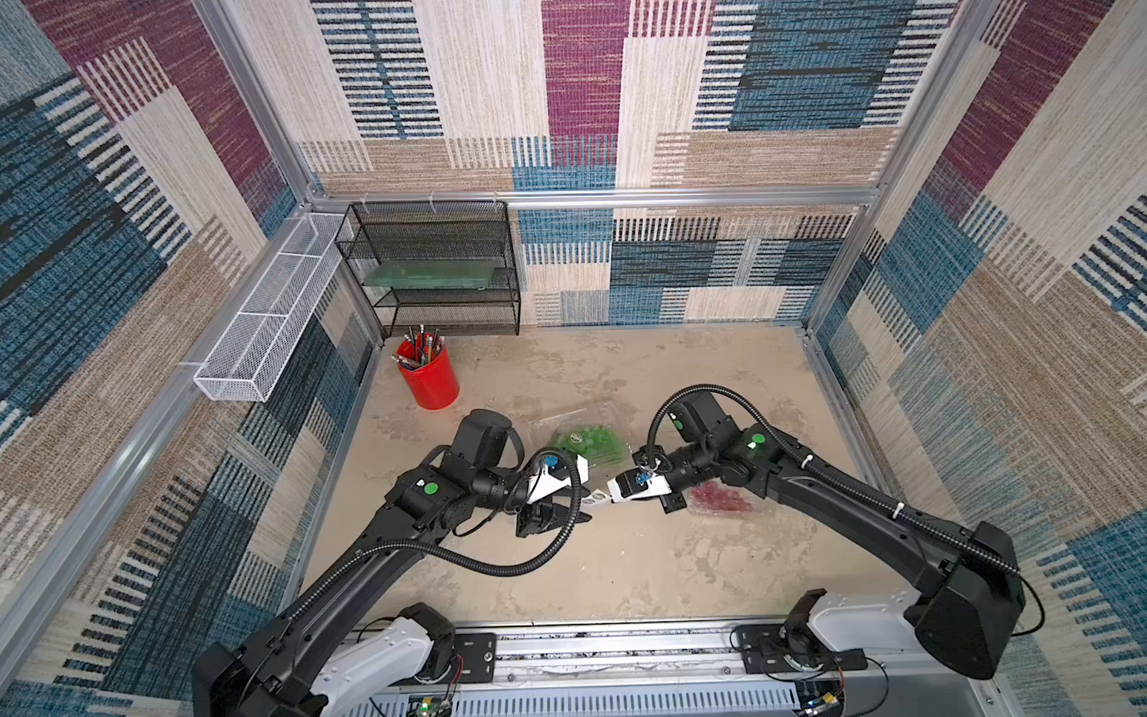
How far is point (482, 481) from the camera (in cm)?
59.4
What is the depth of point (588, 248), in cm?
108.7
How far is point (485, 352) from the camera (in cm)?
118.5
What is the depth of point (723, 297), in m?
1.215
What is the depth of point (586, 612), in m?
0.794
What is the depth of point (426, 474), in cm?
54.1
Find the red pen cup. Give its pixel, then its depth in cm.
(425, 365), 97.2 cm
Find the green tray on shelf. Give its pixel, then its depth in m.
(398, 274), 1.000 m
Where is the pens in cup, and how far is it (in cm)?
(420, 349), 101.3 cm
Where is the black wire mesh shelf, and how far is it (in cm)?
(419, 264), 109.2 cm
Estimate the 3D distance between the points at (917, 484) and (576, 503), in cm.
83.0
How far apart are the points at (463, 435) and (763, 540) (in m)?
0.637
